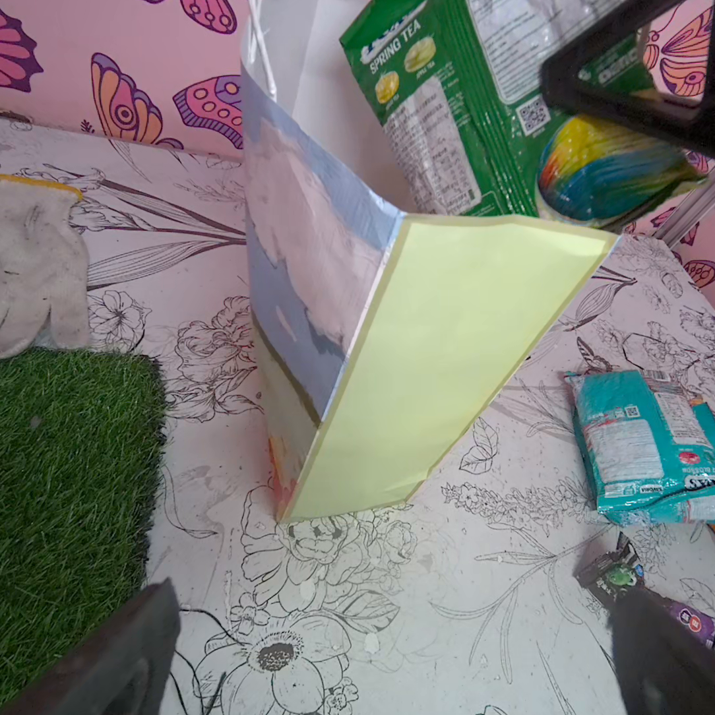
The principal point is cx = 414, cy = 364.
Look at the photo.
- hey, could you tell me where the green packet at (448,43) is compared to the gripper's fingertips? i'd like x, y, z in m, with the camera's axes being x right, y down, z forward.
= [0.028, -0.187, 0.110]
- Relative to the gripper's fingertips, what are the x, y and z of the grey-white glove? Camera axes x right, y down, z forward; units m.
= [-0.321, -0.125, 0.281]
